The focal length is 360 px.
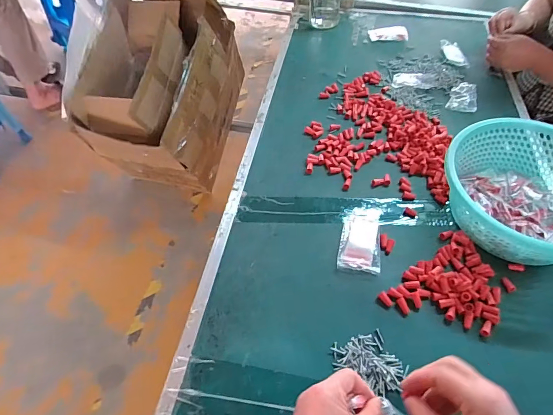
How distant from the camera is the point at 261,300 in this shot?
54.0 cm

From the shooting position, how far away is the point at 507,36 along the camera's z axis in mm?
855

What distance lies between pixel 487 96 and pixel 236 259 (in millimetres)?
736

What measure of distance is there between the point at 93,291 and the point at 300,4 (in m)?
1.24

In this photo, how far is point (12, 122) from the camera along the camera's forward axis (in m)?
1.84

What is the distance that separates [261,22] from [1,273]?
2175mm

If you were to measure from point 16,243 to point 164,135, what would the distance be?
0.86 meters

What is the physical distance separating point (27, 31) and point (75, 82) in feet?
2.03

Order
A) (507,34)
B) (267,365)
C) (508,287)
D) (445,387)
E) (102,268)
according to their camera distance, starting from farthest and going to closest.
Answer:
(102,268)
(507,34)
(508,287)
(267,365)
(445,387)

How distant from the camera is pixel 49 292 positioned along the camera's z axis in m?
1.43

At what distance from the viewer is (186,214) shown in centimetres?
156.4

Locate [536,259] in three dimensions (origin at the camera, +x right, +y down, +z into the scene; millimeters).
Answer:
(396, 78, 524)

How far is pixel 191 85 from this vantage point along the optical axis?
4.271 ft

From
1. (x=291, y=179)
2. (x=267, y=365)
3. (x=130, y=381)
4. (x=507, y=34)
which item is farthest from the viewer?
(x=130, y=381)

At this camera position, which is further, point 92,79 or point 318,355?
point 92,79

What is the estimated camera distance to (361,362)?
474 millimetres

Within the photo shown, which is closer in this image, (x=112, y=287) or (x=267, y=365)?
(x=267, y=365)

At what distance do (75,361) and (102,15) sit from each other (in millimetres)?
1203

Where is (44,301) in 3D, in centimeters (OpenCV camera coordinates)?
(-84.2, 34.3, 140.0)

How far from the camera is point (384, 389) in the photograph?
1.498ft

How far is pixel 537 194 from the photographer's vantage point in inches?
24.28

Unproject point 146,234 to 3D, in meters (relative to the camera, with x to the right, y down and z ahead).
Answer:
(-0.528, 0.112, 1.542)

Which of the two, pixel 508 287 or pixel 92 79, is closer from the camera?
pixel 508 287
